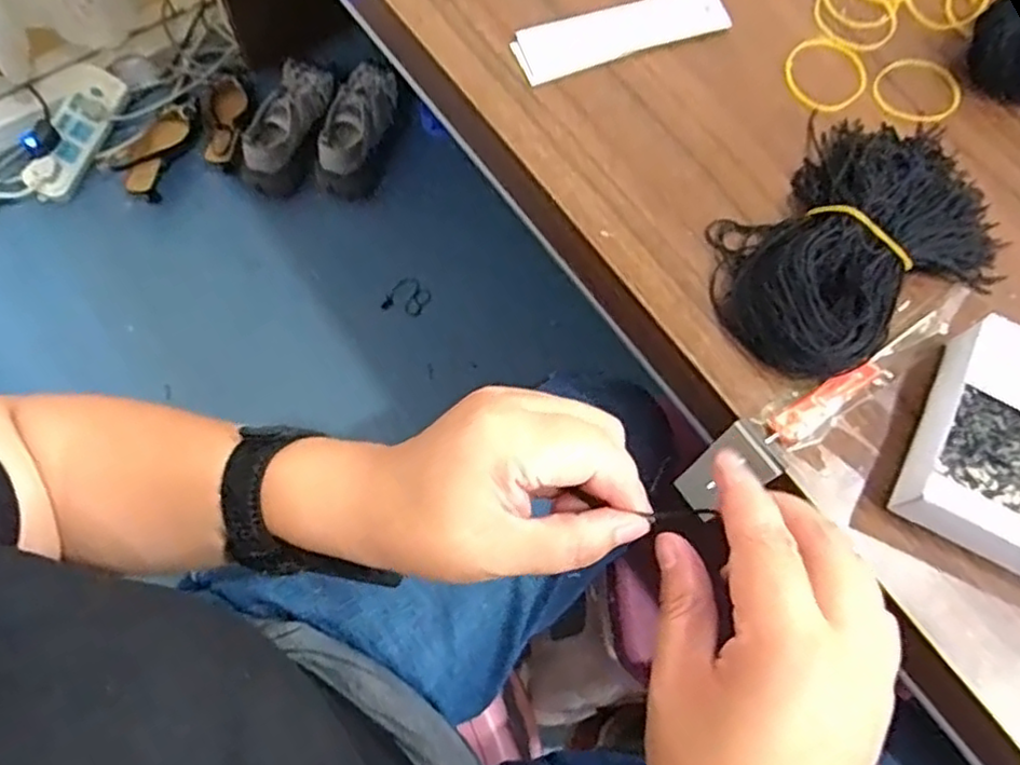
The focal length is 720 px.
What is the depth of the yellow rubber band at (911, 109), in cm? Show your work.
Edges: (870, 93), (963, 94)
Actual size ≈ 5.5 cm
Size in pixels = √((963 - 870)² + (94 - 93)²) = 93 px
Distance from the camera = focal length · actual size / size in pixels = 720 · 5.5 / 93 = 42.6 cm
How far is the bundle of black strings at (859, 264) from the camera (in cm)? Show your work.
Edges: (716, 319), (965, 174)
Actual size ≈ 15.0 cm
Size in pixels = √((965 - 716)² + (319 - 174)²) = 288 px
Distance from the camera = focal length · actual size / size in pixels = 720 · 15.0 / 288 = 37.5 cm
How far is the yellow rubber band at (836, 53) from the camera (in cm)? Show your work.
Edges: (783, 75), (868, 75)
Actual size ≈ 5.0 cm
Size in pixels = 868 - 783 = 85 px
Distance from the camera = focal length · actual size / size in pixels = 720 · 5.0 / 85 = 42.4 cm
